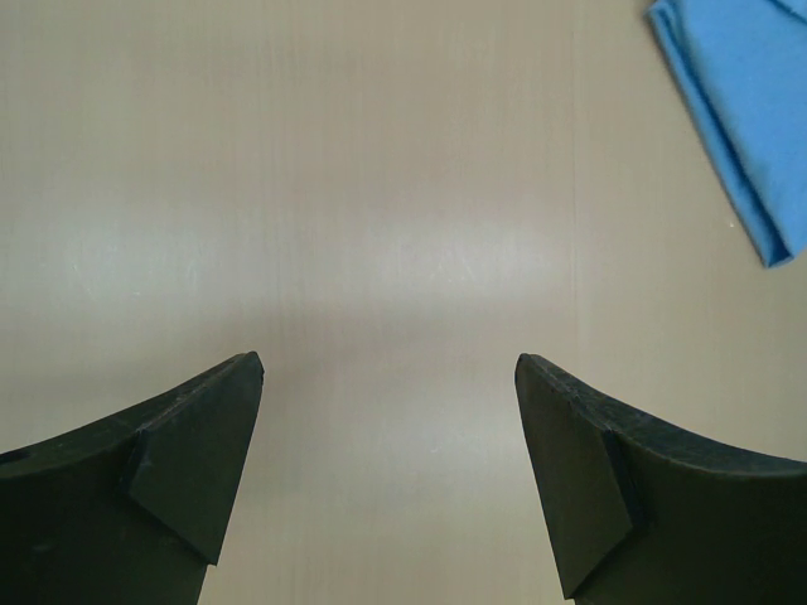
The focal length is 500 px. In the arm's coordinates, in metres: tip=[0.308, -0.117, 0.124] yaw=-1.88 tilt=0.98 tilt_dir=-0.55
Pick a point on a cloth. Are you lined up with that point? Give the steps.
Cloth: pixel (735, 53)
Where the gripper would land if it went straight down: (324, 351)
Error right in the image ≈ 0.280 m
Error up in the image ≈ 0.200 m
Image right, in the arm's axes = (cos(yaw), sin(yaw)) = (cos(-1.88), sin(-1.88)) = (-0.304, -0.953)
Image up, in the arm's axes = (-sin(yaw), cos(yaw)) = (0.953, -0.304)
Move = error right × image right + error up × image up = 0.280 × (-0.304, -0.953) + 0.200 × (0.953, -0.304) = (0.105, -0.328) m
Target = tip + move = (0.308, -0.117) + (0.105, -0.328) = (0.413, -0.445) m
Length of the move = √(0.105² + (-0.328)²) = 0.344 m
Lined up (within 0.02 m)? 0.344 ≥ 0.02, so no
